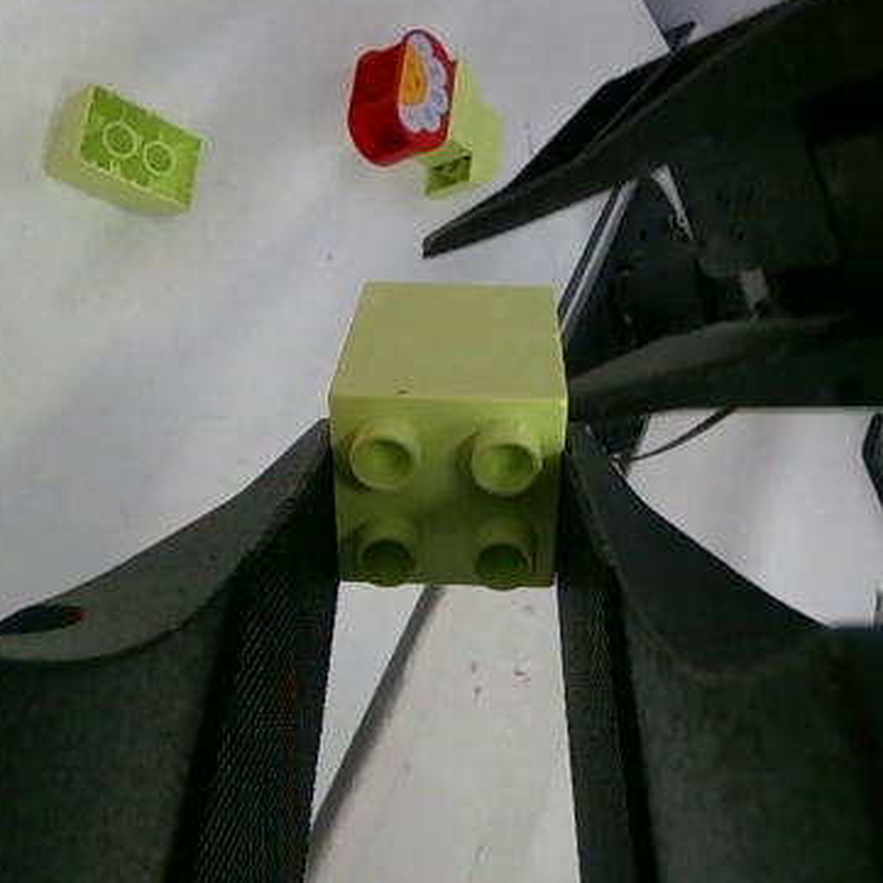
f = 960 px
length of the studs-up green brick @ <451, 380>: 4.6 cm
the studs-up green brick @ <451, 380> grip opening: 3.1 cm
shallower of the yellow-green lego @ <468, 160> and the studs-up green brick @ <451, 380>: the studs-up green brick
